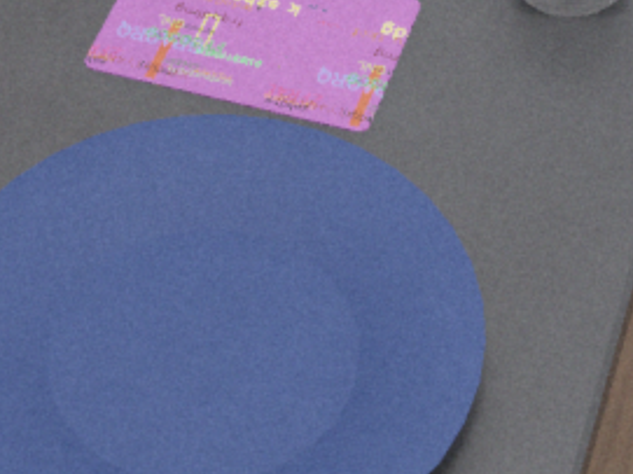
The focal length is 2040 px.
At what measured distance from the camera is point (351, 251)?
21.17 inches

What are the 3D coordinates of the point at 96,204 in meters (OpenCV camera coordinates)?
(-0.059, -0.009, 0.547)

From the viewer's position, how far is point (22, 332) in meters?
0.53

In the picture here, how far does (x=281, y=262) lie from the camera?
54.1 cm

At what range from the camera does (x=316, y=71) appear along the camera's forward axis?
588mm

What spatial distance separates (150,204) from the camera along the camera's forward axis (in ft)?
1.80

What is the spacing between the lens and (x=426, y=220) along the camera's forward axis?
0.54 metres

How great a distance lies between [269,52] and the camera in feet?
1.95

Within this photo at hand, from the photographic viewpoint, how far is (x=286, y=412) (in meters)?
0.51

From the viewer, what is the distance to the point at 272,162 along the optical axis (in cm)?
55.2
